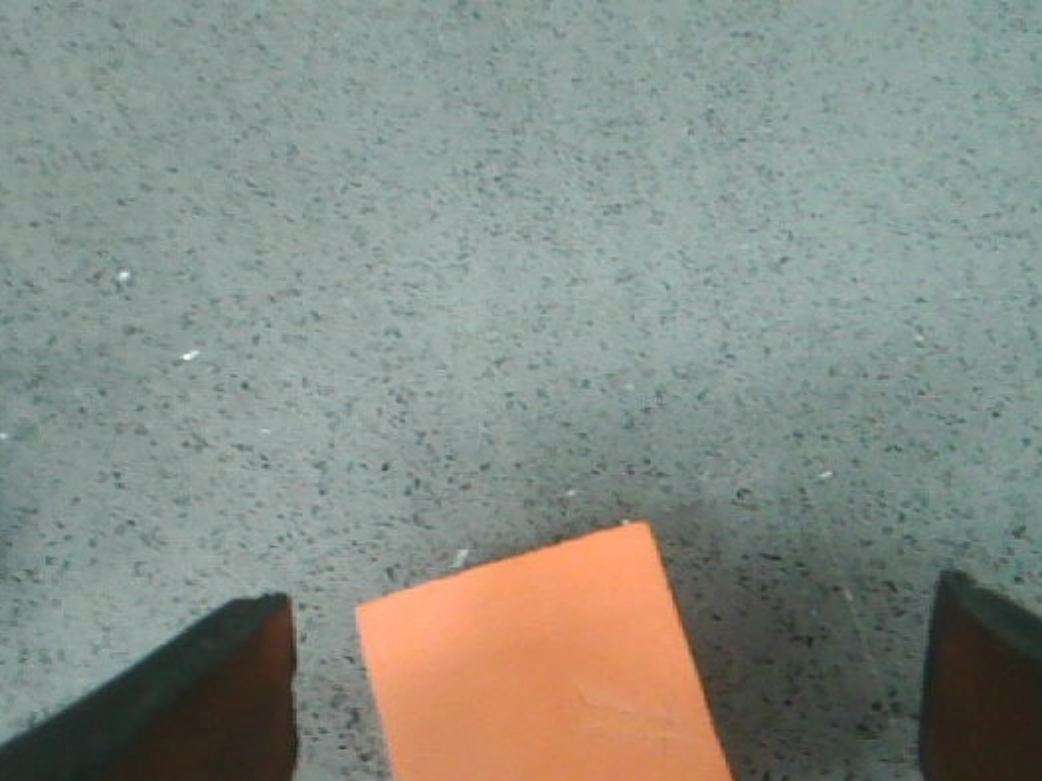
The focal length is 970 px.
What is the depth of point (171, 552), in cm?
25.0
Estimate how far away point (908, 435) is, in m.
0.265
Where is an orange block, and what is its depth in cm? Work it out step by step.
Position in the image: (560, 772)
Edge pixels: (394, 778), (698, 682)
Apparent size = √((698 - 394)² + (778 - 682)²) = 319 px
True size ≈ 5.7 cm
Distance from the camera = focal length × true size / apparent size = 970 × 5.7 / 319 = 17.3 cm
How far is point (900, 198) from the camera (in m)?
0.293
